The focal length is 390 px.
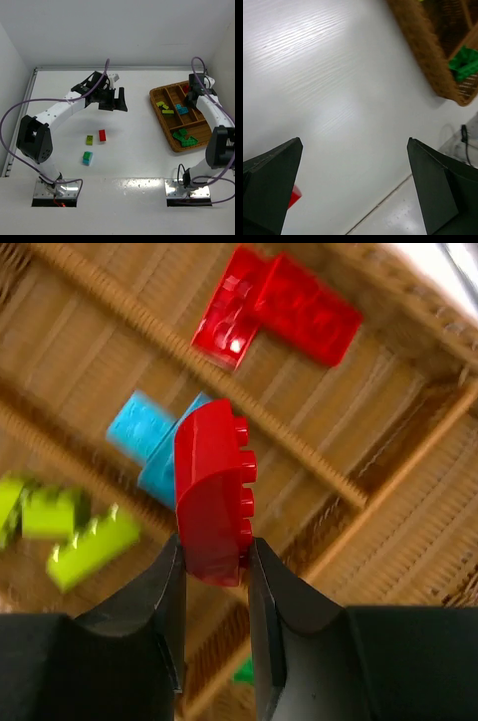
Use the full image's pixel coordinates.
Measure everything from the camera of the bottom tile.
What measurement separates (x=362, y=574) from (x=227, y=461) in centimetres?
20.5

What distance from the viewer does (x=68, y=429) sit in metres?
0.259

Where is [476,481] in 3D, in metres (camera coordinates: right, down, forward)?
(0.161, 0.000, 0.269)

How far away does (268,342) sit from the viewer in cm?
25.4

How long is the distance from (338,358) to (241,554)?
0.498 feet

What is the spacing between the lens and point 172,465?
0.788 ft

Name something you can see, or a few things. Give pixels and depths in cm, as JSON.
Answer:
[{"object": "yellow-green bricks", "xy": [48, 527], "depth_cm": 23.5}, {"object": "wicker tray", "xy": [417, 512], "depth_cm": 27.2}, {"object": "red brick", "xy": [214, 492], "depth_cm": 11.2}]

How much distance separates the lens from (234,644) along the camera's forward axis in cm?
24.3

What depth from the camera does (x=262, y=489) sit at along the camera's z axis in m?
0.269

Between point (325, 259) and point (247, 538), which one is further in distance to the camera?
point (325, 259)

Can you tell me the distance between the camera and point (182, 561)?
0.116 metres

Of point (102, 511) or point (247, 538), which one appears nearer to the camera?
point (247, 538)

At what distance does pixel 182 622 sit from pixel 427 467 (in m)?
0.219

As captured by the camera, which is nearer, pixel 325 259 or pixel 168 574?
pixel 168 574

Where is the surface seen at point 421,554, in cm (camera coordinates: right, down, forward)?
(12.8, 5.1, 27.6)

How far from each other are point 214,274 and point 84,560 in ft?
0.644

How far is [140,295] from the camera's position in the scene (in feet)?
0.818

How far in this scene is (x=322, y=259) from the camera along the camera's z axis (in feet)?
0.702
